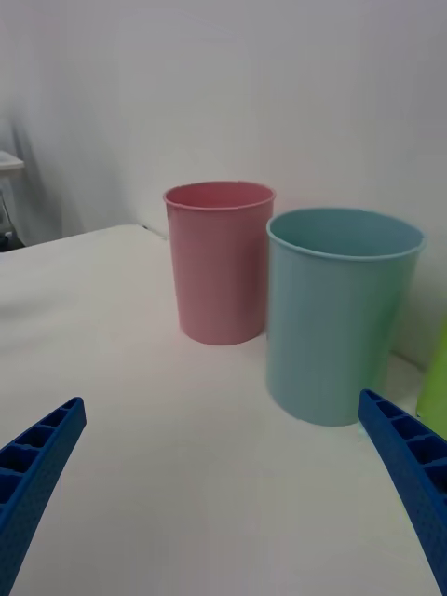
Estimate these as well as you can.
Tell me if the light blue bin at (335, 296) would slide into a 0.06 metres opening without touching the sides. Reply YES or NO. NO
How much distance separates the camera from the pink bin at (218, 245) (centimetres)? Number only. 49.7
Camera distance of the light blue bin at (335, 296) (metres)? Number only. 0.348
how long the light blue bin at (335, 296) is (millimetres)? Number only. 264
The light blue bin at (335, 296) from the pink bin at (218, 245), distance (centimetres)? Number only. 19.9
